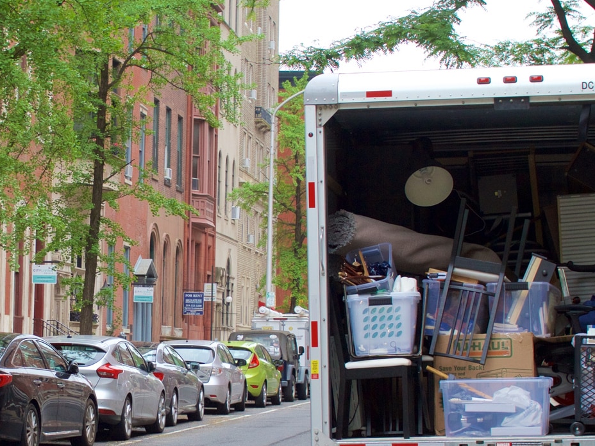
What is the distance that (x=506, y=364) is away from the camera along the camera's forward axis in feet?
32.9

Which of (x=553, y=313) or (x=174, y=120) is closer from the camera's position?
(x=553, y=313)

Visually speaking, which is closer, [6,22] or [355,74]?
[355,74]

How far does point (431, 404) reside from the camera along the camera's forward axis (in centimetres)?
1022

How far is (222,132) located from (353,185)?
186 feet

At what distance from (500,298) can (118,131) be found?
24.6 m

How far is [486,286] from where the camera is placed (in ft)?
34.1

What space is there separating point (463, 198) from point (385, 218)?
61 cm

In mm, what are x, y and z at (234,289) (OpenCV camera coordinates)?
(-3045, 3267, 72587)

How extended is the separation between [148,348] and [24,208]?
4.42m

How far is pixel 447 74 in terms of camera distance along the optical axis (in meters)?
9.65

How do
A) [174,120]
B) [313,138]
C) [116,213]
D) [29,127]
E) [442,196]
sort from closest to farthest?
[313,138] → [442,196] → [29,127] → [116,213] → [174,120]

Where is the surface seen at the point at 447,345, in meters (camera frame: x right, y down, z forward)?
(1.01, 0.83, 10.18)

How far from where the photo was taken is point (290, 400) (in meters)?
43.4

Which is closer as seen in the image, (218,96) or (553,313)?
(553,313)

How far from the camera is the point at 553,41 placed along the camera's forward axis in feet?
62.4

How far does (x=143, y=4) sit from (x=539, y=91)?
76.8 ft

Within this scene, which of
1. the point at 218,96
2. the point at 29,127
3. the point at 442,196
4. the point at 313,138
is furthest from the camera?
the point at 218,96

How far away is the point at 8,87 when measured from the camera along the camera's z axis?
78.3 ft

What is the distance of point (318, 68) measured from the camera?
19.1m

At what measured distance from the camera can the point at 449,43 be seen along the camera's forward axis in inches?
718

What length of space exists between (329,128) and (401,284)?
1.22 m

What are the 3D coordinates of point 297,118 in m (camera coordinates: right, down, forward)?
(0.00, -4.45, 64.01)
